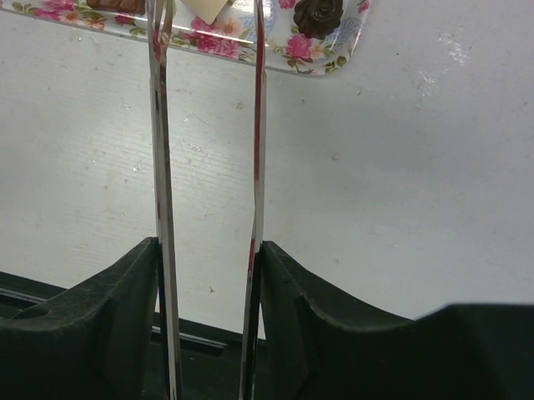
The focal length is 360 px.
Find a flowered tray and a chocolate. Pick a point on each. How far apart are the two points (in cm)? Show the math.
Flowered tray: pixel (299, 54), depth ≈ 23.8 cm
Chocolate: pixel (312, 18), depth ≈ 22.1 cm
Difference in the image plane ≈ 1.6 cm
Depth difference = 23.8 − 22.1 = 1.7 cm
Total distance = √(difference in the image plane² + depth difference²) = √(1.6² + 1.7²) = 2.3 cm
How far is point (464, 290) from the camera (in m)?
0.290
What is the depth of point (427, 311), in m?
0.301
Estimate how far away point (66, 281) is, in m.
0.325
